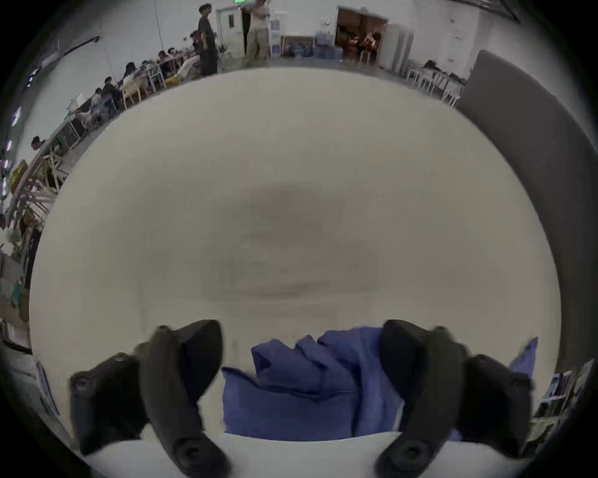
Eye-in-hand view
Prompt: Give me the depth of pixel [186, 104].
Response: Approx. 0.342 m.

